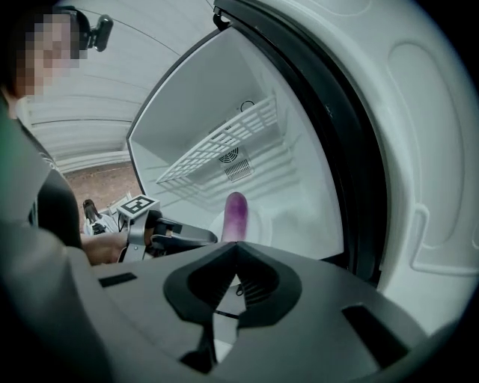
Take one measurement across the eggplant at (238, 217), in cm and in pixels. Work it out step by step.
True size ≈ 4.1 cm
Edge pixels: (224, 216), (248, 218)
Size in the image = √((248 - 224)² + (218 - 216)²) = 24 px
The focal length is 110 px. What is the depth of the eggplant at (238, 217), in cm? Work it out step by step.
Depth = focal length · true size / size in the image = 110 · 4.1 / 24 = 18.8 cm
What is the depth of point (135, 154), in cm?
25.7
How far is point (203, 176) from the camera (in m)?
0.429
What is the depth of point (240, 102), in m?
0.310
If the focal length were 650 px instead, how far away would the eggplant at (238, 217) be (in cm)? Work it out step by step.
Depth = focal length · true size / size in the image = 650 · 4.1 / 24 = 111.0 cm
